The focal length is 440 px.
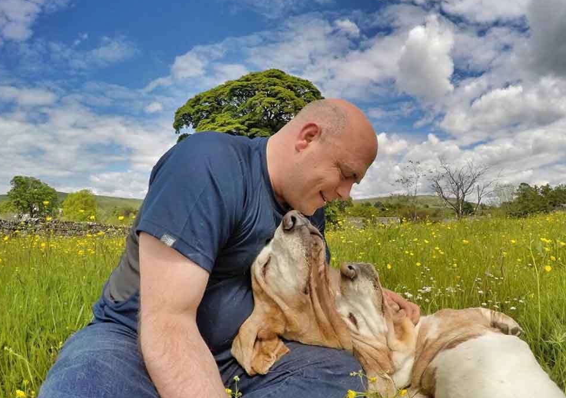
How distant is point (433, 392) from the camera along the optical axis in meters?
2.26

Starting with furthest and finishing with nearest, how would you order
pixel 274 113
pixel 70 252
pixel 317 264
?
pixel 274 113
pixel 70 252
pixel 317 264

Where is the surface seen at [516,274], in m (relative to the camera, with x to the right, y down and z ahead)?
(2.38, 0.77, 4.50)

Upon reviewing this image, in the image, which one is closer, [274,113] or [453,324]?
[453,324]

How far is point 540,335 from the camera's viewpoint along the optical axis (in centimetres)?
321

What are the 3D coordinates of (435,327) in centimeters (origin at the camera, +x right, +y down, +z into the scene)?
(88, 73, 254)

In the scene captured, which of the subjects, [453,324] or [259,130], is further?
[259,130]

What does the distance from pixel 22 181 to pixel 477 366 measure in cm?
7271

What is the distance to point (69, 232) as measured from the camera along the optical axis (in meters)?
11.2

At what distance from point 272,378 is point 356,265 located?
79 cm

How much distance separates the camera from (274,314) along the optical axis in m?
2.38

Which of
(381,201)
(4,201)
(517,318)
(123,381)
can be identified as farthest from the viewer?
(4,201)

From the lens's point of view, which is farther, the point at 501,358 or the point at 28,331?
the point at 28,331

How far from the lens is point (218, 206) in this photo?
2175 millimetres

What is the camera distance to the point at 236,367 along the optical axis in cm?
246

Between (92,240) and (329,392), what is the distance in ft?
21.1

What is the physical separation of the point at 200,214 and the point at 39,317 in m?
2.56

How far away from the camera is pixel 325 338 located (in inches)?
99.2

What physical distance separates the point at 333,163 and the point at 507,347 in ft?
4.31

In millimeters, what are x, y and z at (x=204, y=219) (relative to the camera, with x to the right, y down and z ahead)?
(-367, 98, 2085)

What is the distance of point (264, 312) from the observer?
7.80ft

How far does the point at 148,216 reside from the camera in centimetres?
206

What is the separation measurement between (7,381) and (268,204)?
81.4 inches
